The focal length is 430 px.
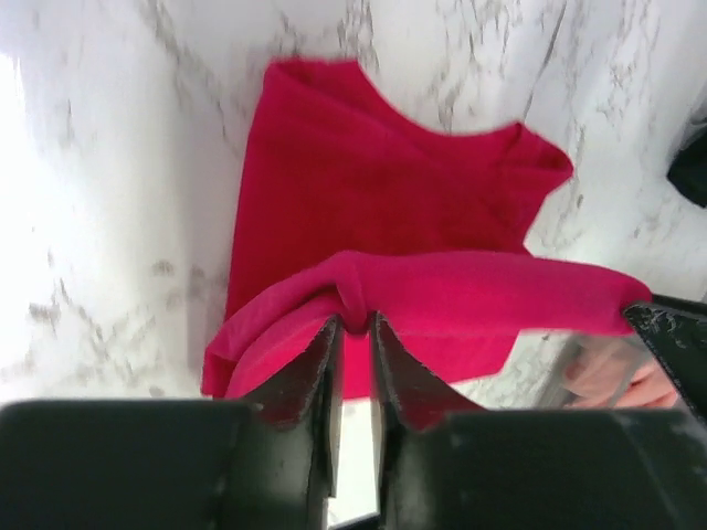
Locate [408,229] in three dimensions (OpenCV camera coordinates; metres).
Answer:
(0.034, -0.026, 0.302)

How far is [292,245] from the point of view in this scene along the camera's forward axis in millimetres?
267

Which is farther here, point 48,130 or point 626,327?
point 626,327

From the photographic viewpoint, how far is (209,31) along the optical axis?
0.206 metres

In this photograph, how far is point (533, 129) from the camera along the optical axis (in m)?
0.332

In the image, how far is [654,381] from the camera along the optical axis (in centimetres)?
55.9

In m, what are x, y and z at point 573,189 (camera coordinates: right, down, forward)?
(0.193, -0.070, 0.388)

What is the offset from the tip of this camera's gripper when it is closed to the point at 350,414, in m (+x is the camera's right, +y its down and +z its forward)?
(-0.006, 0.114, 0.238)

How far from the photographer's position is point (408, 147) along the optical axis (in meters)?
0.279

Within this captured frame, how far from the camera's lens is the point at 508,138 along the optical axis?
0.319m

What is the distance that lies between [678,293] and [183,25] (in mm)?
685

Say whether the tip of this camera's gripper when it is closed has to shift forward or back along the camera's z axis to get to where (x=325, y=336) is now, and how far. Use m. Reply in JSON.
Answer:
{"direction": "back", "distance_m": 0.031}

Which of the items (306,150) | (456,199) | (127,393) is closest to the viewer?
(306,150)

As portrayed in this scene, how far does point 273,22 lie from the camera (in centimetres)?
21.7

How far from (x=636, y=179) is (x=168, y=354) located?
0.451 m

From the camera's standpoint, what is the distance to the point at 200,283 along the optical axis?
26.3 cm

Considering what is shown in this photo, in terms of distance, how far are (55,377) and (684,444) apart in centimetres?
29.8

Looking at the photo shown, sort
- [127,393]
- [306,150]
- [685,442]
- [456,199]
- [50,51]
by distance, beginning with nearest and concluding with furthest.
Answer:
[685,442] → [50,51] → [306,150] → [127,393] → [456,199]

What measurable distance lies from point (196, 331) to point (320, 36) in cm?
19.1

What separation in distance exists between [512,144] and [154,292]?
0.874ft

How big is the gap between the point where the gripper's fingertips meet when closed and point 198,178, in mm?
138

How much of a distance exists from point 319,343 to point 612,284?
22.1cm

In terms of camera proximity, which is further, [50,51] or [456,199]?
[456,199]

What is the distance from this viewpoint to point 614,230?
45.1 cm

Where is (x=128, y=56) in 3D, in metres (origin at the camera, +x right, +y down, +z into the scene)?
(-0.106, -0.096, 0.196)

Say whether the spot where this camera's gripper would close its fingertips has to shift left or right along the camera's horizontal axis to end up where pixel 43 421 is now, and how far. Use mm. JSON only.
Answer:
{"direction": "left", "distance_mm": 23}

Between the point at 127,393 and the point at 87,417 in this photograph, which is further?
the point at 127,393
